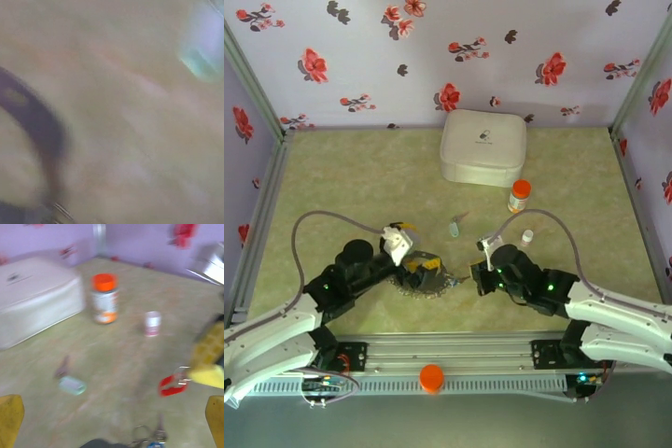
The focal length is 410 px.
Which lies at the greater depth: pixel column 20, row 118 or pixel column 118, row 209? pixel column 20, row 118
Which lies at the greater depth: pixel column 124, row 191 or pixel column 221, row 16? pixel column 221, row 16
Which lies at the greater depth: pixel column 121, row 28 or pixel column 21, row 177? pixel column 121, row 28
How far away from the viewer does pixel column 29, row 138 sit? about 24.7 cm
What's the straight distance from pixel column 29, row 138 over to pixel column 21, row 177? about 2.5 cm
